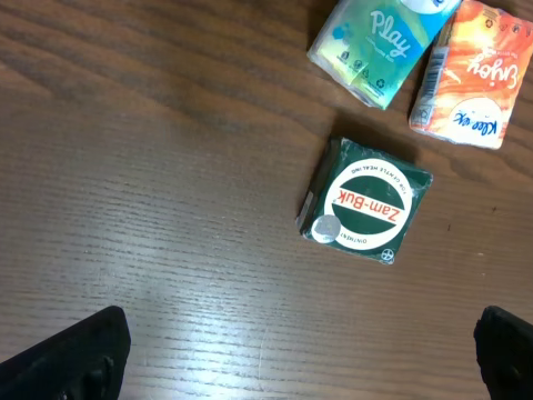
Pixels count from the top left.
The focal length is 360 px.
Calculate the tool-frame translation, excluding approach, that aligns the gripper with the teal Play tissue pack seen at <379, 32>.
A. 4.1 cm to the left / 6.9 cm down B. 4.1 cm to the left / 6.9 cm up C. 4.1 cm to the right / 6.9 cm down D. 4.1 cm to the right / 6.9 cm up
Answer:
D
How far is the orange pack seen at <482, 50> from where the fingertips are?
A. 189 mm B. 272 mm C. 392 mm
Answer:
A
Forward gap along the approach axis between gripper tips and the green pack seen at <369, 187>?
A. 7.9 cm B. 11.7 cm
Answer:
B
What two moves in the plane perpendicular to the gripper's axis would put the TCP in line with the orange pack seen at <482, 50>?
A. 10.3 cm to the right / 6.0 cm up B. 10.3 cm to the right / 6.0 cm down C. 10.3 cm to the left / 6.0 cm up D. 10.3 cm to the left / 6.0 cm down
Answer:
A
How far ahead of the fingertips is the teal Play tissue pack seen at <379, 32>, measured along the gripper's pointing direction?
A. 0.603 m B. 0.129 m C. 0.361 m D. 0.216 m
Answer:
B
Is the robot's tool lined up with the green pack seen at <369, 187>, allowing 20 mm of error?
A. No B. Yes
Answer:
A
